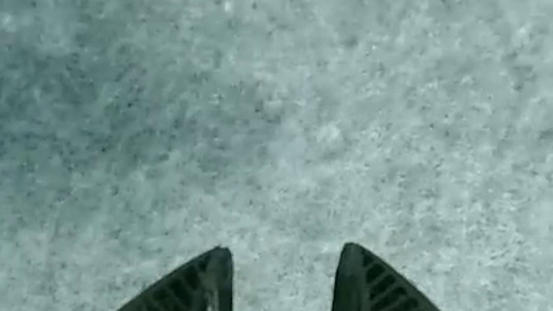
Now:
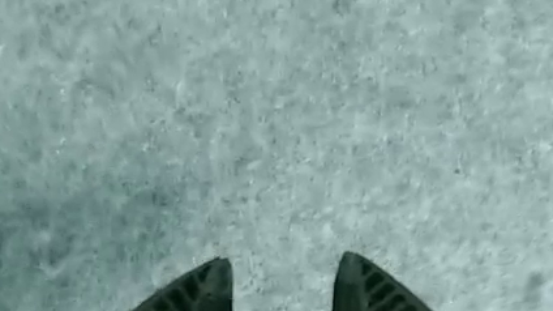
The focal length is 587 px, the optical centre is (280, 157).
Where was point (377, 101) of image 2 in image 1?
out of view
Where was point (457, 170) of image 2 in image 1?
out of view
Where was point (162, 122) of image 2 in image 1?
[486, 58]
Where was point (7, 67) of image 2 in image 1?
out of view
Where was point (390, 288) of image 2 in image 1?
on the gripper
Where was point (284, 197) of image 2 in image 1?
out of view
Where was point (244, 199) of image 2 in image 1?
[534, 171]
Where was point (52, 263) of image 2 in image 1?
[323, 159]
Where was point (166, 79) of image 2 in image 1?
[509, 14]
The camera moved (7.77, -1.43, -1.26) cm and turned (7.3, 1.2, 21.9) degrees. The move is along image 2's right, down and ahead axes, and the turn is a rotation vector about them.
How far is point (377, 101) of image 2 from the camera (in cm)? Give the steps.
Same point in image 1: out of view, so can't triangulate
Depth by eye ≈ 18.1 cm
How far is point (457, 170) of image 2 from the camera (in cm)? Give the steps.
Same point in image 1: out of view, so can't triangulate
Depth by eye ≈ 18.2 cm
